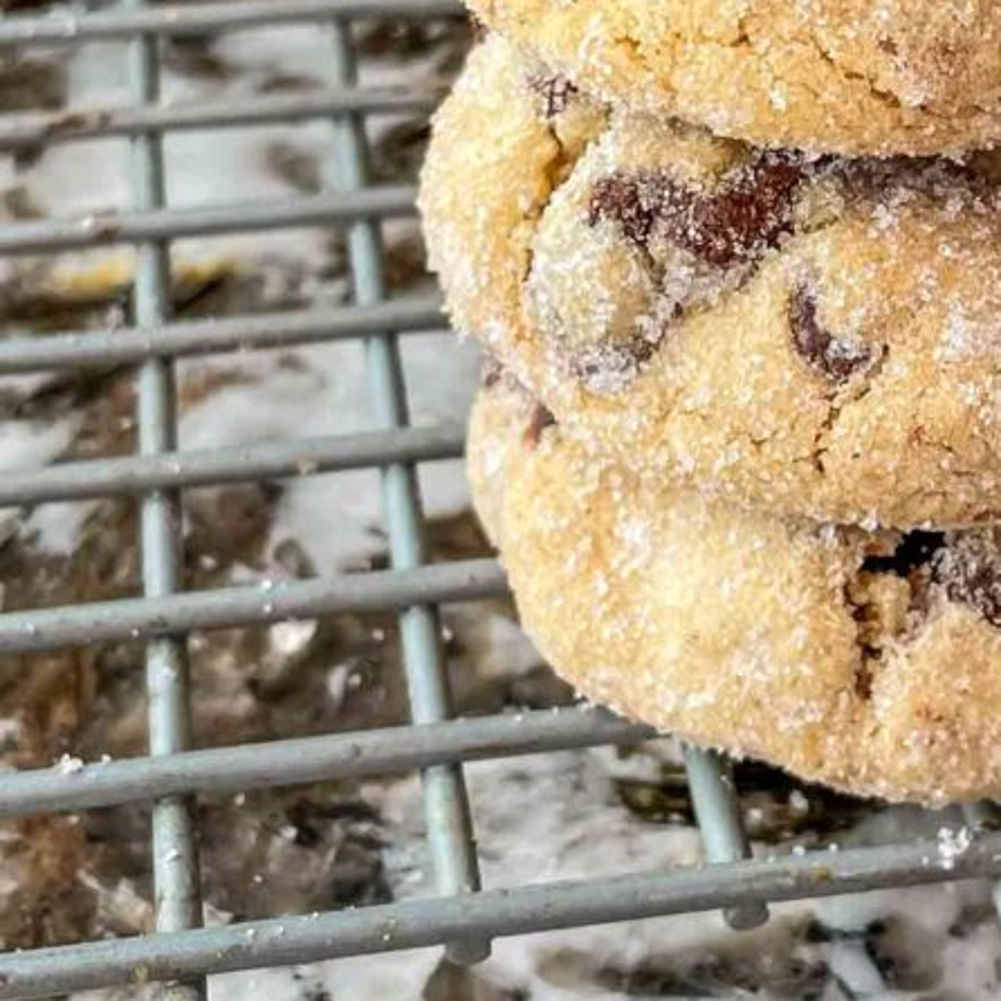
Query: how far away is the spot at (553,180) from the camera in this shot
Use cm.
Result: 27.3 cm
Query: Tell me how far into the scene the spot at (766,111) sits, measured from the camera. Use cm.
Result: 24.7 cm
Query: The melted chocolate chunk at (703,209) and the spot at (553,180): distance in cm?
Result: 1.6 cm
Query: Where along the depth axis is the melted chocolate chunk at (703,209), counting from the camera in cm?
Result: 26.1 cm
Query: If I'm looking through this camera, how far away is the spot at (984,209) in cm?
Result: 26.1 cm
Query: Need depth of the spot at (636,366) from the camera. Use cm.
Result: 26.3 cm
Query: How far is the spot at (636,366) to the spot at (766,111) in cm?
Result: 2.5 cm
